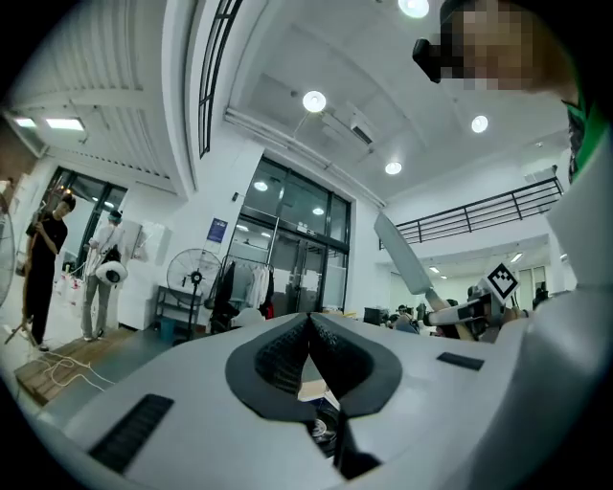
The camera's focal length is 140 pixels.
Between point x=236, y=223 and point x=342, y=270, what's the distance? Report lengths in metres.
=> 3.740 metres
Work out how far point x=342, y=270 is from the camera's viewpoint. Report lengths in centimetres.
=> 500.8 centimetres
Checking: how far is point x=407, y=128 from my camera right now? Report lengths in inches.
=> 127.6 inches
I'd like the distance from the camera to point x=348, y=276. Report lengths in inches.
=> 193.4 inches
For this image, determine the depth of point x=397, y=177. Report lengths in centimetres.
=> 505.9 centimetres
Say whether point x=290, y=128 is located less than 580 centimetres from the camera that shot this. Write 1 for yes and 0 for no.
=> 1
